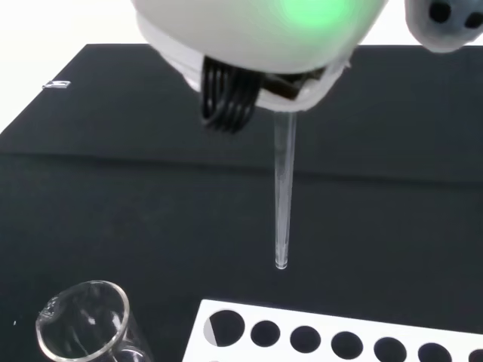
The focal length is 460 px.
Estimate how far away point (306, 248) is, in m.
0.498
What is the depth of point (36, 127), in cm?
71.9
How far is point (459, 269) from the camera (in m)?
0.462
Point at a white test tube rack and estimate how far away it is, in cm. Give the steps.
Position in the image: (325, 332)
Edges: (192, 330), (450, 330)
Size in pixels = 450 − 192 = 258 px
Real size ≈ 18.6 cm
Depth = focal length × real size / size in pixels = 460 × 18.6 / 258 = 33.2 cm
